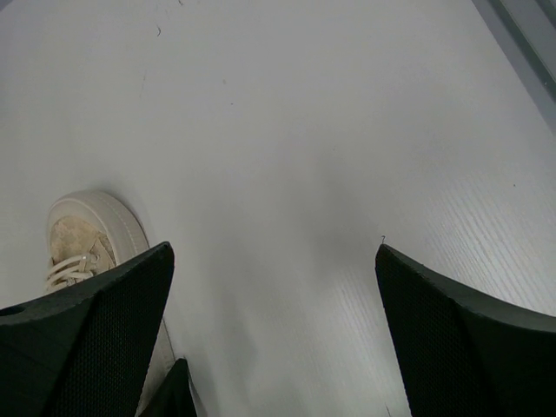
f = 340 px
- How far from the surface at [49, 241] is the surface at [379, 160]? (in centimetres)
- 35 cm
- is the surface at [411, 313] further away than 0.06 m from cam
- Yes
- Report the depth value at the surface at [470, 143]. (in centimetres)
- 28 cm
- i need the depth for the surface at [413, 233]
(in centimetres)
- 29 cm
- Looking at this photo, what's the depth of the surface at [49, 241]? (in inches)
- 14 in
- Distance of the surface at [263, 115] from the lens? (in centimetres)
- 35 cm
